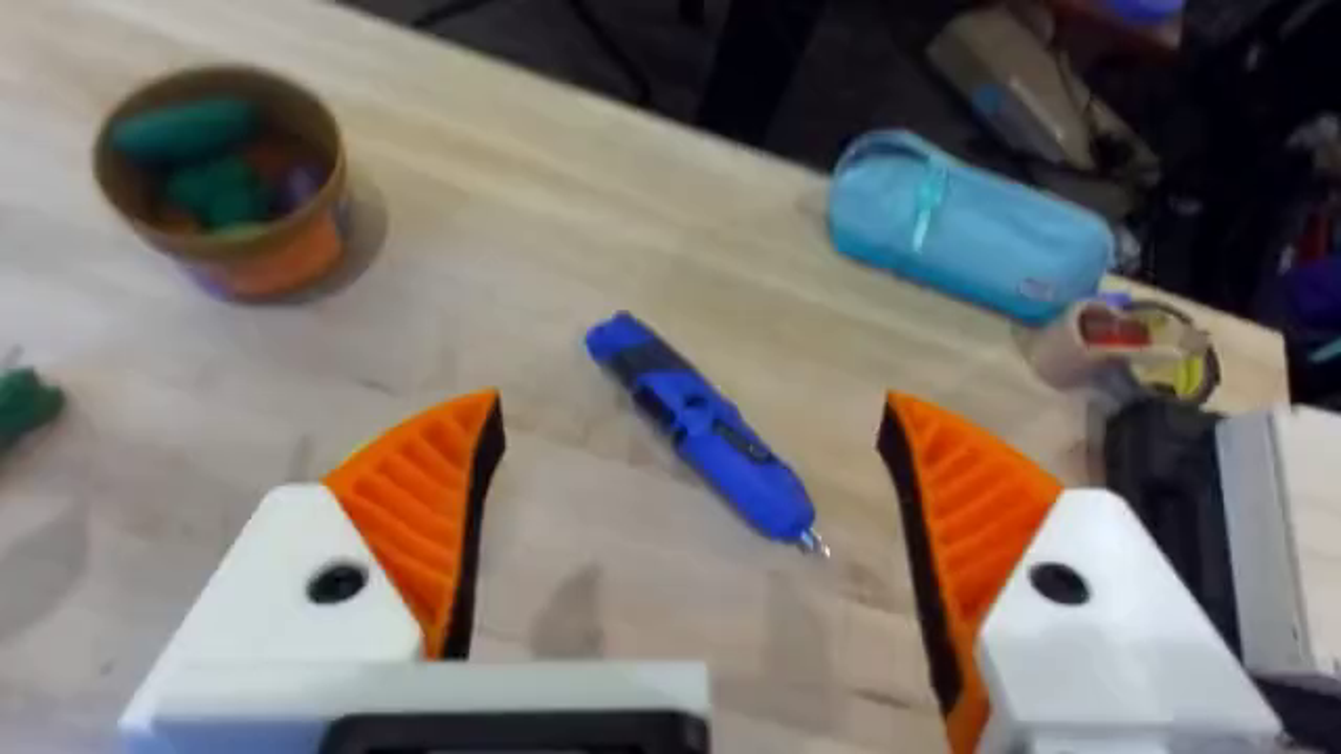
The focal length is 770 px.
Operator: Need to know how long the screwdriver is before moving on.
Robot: ~8.9 inches
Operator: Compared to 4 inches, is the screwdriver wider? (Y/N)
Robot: N
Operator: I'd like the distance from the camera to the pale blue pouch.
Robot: ~23.9 inches
